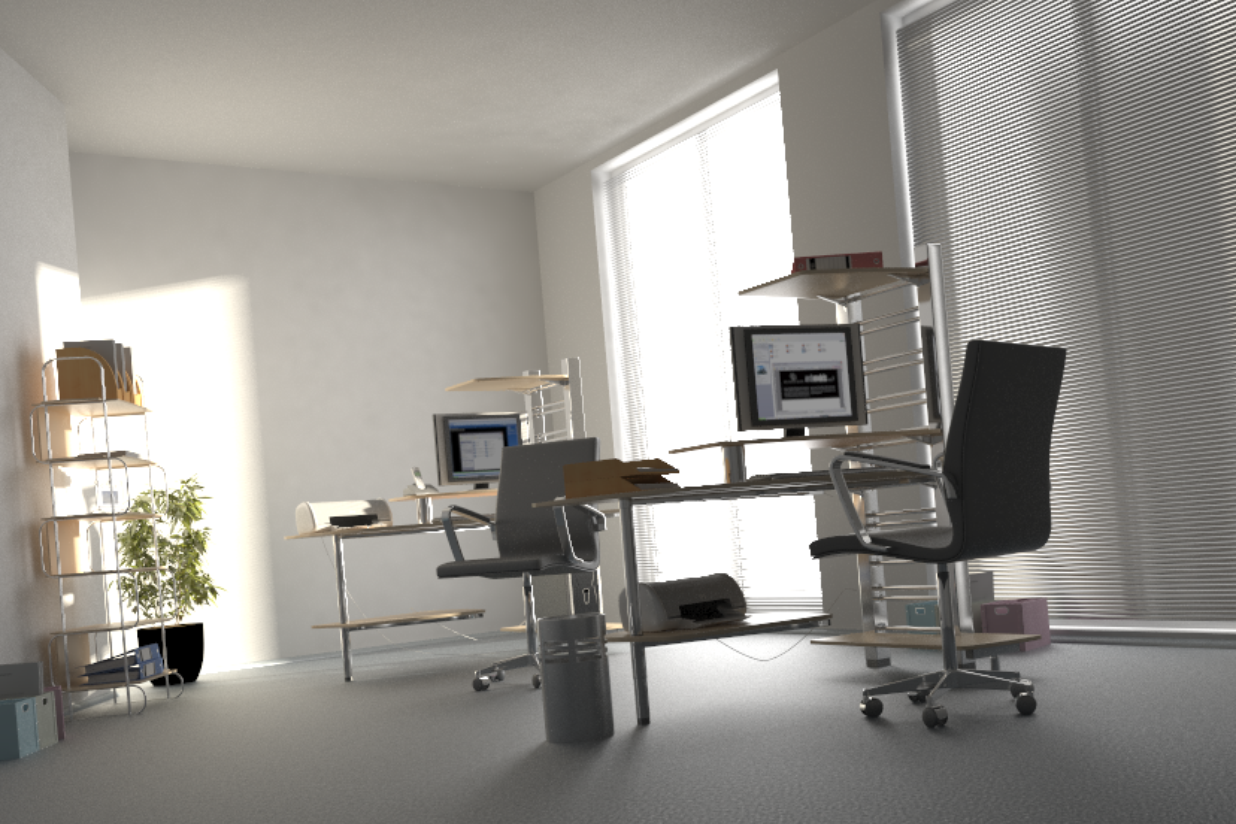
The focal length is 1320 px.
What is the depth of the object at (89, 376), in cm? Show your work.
Edges: (56, 370), (126, 370)
Physical size ≈ 31.4 cm
Size in the image = 126 - 56 = 70 px
Distance = focal length * physical size / size in the image = 1320 * 31.4 / 70 = 592.1 cm
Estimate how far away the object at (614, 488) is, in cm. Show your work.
Edges: (565, 494), (672, 482)
Physical size ≈ 35.5 cm
Size in the image = sqrt((672 - 565)^2 + (494 - 482)^2) = 108 px
Distance = focal length * physical size / size in the image = 1320 * 35.5 / 108 = 433.9 cm
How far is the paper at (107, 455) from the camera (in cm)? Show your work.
Edges: (74, 456), (142, 464)
Physical size ≈ 31.7 cm
Size in the image = sqrt((142 - 74)^2 + (464 - 456)^2) = 68 px
Distance = focal length * physical size / size in the image = 1320 * 31.7 / 68 = 615.4 cm
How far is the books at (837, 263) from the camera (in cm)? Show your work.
Edges: (792, 265), (882, 259)
Physical size ≈ 33.4 cm
Size in the image = sqrt((882 - 792)^2 + (265 - 259)^2) = 90 px
Distance = focal length * physical size / size in the image = 1320 * 33.4 / 90 = 489.9 cm
